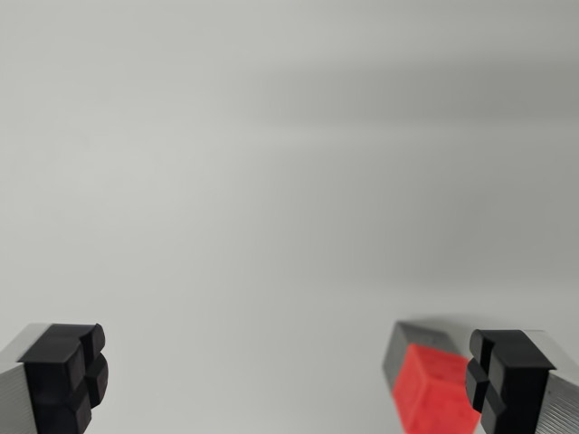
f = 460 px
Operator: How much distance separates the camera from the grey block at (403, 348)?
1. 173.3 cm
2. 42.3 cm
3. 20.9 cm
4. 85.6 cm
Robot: 2.
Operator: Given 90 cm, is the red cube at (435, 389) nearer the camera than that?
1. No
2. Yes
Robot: 2.
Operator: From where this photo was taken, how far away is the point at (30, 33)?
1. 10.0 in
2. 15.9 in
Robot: 2.
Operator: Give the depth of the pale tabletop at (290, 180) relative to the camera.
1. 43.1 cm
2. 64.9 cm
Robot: 1.
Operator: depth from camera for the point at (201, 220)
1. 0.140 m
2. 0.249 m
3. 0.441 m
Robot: 3.
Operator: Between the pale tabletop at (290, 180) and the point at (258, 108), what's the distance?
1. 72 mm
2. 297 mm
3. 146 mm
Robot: 1.
